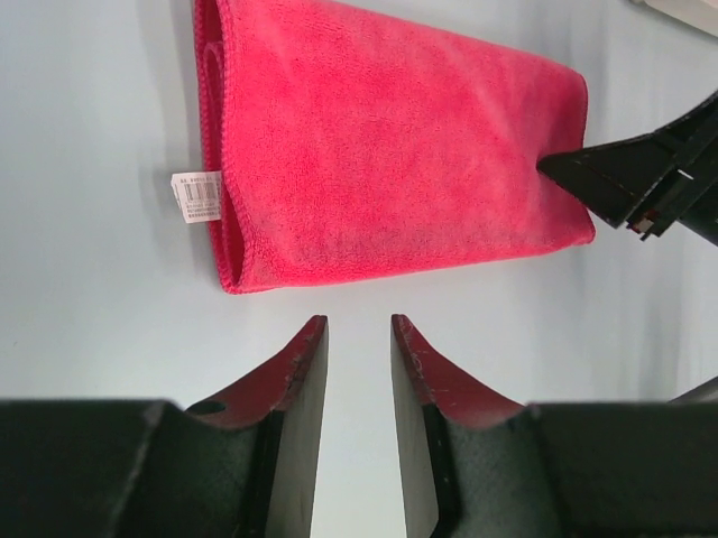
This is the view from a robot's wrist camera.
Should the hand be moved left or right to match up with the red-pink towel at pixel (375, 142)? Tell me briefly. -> It's right for the red-pink towel at pixel (375, 142).
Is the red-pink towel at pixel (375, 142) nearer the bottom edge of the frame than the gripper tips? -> No.
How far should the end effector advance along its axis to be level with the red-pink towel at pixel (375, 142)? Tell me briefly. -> 5.9in more.
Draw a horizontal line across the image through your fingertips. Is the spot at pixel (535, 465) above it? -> No.
